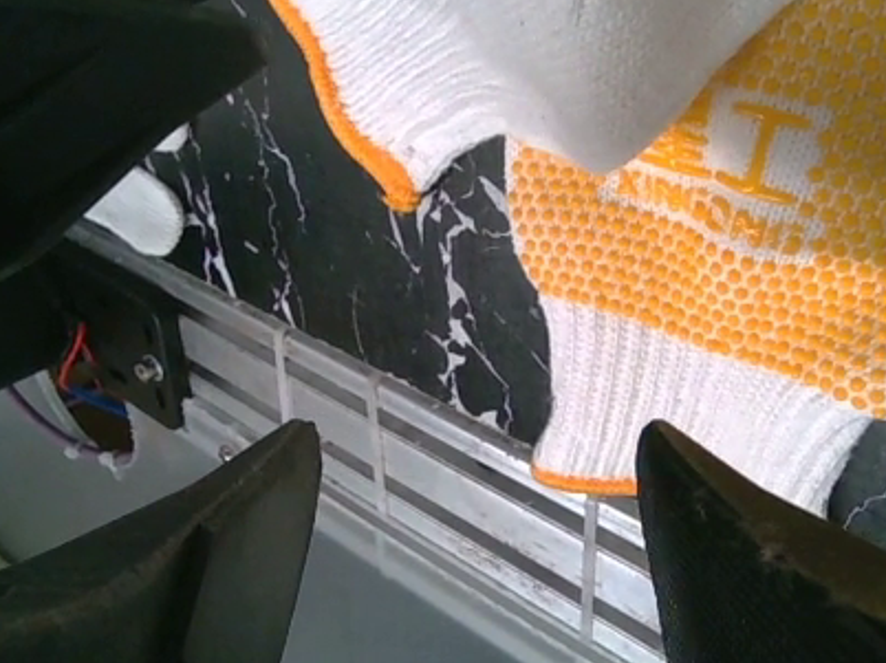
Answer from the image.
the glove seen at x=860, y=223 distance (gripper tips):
8.5 centimetres.
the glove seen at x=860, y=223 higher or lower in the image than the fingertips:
Higher.
